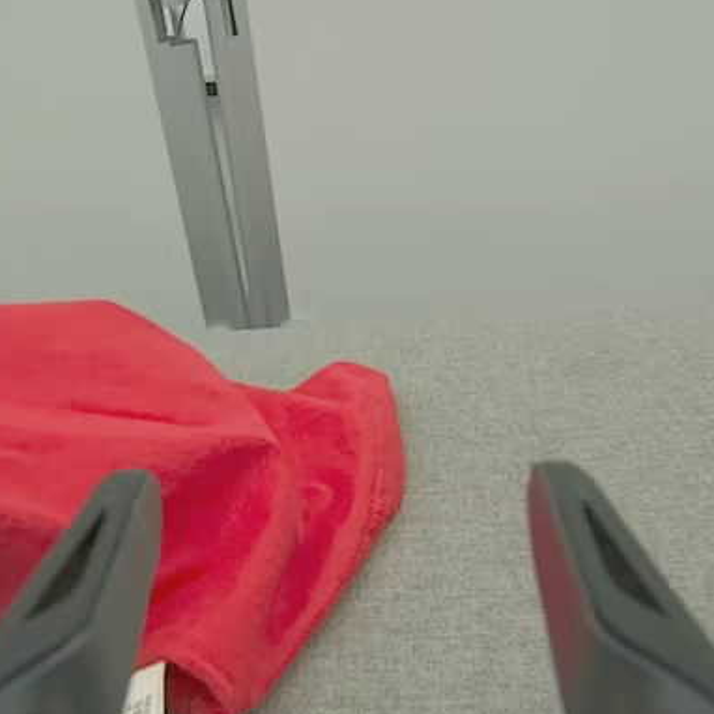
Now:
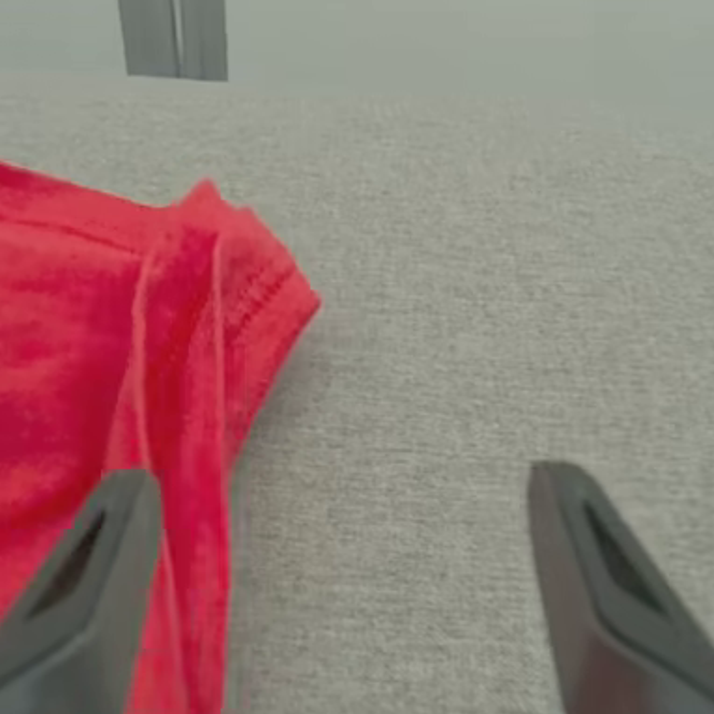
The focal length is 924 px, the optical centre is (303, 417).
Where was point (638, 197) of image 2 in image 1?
[636, 375]
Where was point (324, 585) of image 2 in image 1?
[415, 702]
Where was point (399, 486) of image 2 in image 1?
[465, 623]
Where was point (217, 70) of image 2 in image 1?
[281, 314]
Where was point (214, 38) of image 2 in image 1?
[275, 289]
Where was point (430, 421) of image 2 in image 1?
[484, 571]
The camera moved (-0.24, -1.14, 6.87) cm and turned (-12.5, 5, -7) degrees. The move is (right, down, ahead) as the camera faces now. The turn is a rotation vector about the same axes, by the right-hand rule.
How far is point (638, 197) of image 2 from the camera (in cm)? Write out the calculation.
Same point in image 1: (636, 375)
Lens distortion: small
With the camera's turn undone = (636, 375) rotated by (12.5, -5, 7) degrees = (571, 209)
Shift in x = 571 - 638 = -67 px
Pixels from centre = 571 - 303 = 268 px
Depth = (focal length · move right - pixels from centre · move ahead) / shift = (924 · (-0.24) - 268 · 6.87) / (-67) = (-221.76 - 1841.16) / (-67) = -2062.92 / (-67) = 30.8 cm
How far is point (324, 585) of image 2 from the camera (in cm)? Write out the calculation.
Same point in image 1: (415, 702)
Lens distortion: small
With the camera's turn undone = (415, 702) rotated by (12.5, -5, 7) degrees = (309, 497)
Shift in y = 497 - 585 = -88 px
Pixels from centre = 497 - 417 = 80 px
Depth = (focal length · move down - pixels from centre · move ahead) / shift = (924 · (-1.14) - 80 · 6.87) / (-88) = (-1053.36 - 549.6) / (-88) = -1602.96 / (-88) = 18.2 cm
